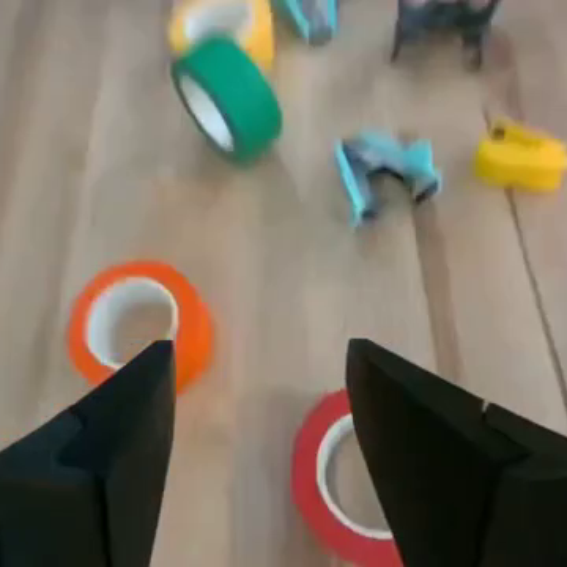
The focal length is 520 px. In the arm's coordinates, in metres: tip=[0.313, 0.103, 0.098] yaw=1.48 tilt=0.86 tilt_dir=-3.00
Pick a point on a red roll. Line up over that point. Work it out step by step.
Red roll: pixel (344, 471)
Where the gripper would land: (316, 441)
Offset right in the image ≈ 0.008 m
Offset up in the image ≈ -0.008 m
Image right, in the arm's axes = (cos(yaw), sin(yaw)) = (cos(1.48), sin(1.48)) = (0.091, 0.996)
Image up, in the arm's axes = (-sin(yaw), cos(yaw)) = (-0.996, 0.091)
Move = offset right × image right + offset up × image up = 0.008 × (0.091, 0.996) + (-0.008) × (-0.996, 0.091) = (0.009, 0.007) m
Goal = tip + move = (0.313, 0.103) + (0.009, 0.007) = (0.322, 0.110) m
Distance to move = √(0.009² + 0.007²) = 0.011 m
Lined up already (within 0.02 m)? 0.011 < 0.02, so yes
